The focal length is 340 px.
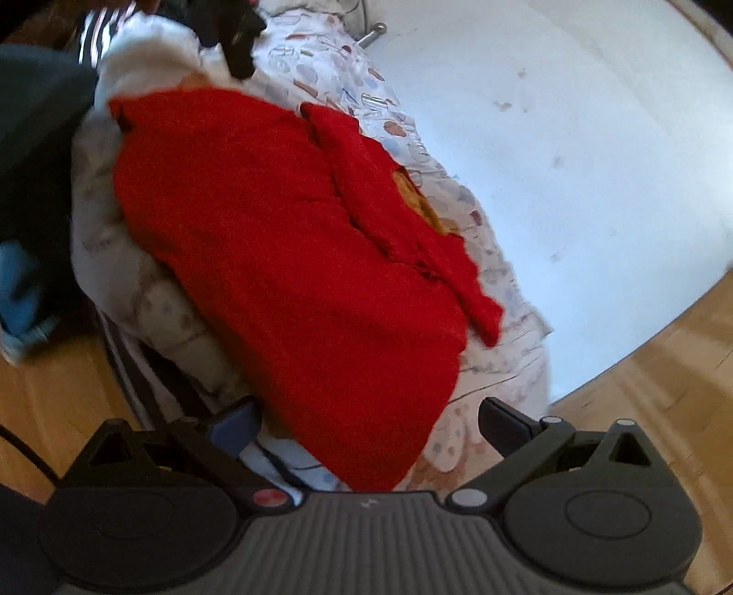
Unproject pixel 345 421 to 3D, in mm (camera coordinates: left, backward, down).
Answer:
(11, -148, 46)

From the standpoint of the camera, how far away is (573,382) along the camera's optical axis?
1.459 meters

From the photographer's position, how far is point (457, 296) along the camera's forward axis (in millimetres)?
461

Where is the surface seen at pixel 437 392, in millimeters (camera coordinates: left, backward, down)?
(-39, -197, 44)

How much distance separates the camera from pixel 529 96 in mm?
1351

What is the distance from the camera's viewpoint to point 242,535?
0.045 metres

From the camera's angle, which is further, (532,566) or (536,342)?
(536,342)

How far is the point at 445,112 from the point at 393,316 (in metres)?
1.755

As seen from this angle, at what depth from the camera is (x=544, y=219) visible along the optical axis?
1.435m

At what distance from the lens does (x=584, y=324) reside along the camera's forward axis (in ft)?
4.634

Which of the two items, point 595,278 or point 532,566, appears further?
point 595,278

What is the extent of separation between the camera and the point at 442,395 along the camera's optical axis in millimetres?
198

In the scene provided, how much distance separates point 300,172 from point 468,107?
1.651m

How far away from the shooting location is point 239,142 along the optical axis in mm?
227

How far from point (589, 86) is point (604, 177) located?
55.0cm

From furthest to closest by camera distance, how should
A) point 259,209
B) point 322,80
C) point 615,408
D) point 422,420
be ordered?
point 615,408 > point 322,80 > point 259,209 > point 422,420

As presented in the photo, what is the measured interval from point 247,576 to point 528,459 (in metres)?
0.063

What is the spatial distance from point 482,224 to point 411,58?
1.430 metres

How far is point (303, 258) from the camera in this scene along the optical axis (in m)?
0.200

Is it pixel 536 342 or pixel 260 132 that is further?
pixel 536 342

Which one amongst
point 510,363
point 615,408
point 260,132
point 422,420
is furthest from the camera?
point 615,408

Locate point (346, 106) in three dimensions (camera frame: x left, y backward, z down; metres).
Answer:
(0.060, -0.712, -0.517)

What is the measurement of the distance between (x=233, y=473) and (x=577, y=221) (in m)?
1.735
